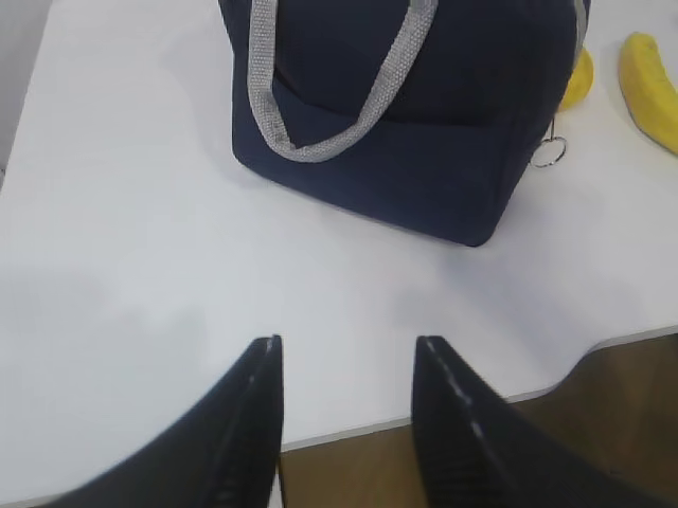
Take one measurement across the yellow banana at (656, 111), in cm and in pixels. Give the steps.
Real size ~ 11.2 cm
Edges: (627, 39), (674, 153)
Apparent size = sqrt((674 - 627)**2 + (153 - 39)**2) = 123 px
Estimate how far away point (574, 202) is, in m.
0.405
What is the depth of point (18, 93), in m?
0.462
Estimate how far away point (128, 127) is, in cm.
43.6
